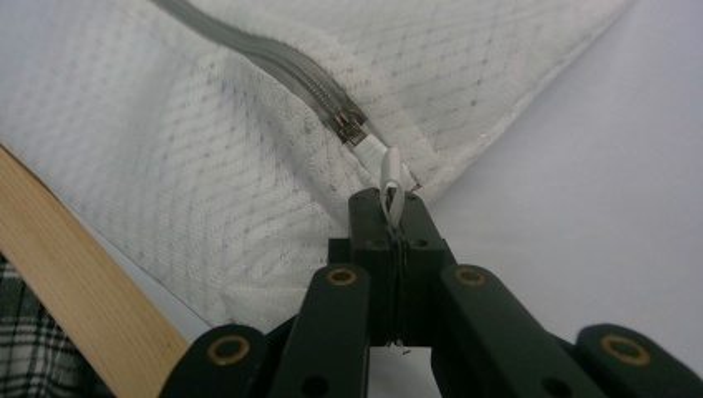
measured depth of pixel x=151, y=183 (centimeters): 13.2
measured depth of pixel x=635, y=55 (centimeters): 14.6
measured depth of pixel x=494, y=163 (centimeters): 13.5
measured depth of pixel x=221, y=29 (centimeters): 14.3
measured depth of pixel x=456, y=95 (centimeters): 12.6
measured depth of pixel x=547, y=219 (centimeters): 12.8
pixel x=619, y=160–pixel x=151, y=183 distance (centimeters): 17.3
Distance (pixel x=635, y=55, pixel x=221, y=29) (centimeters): 16.8
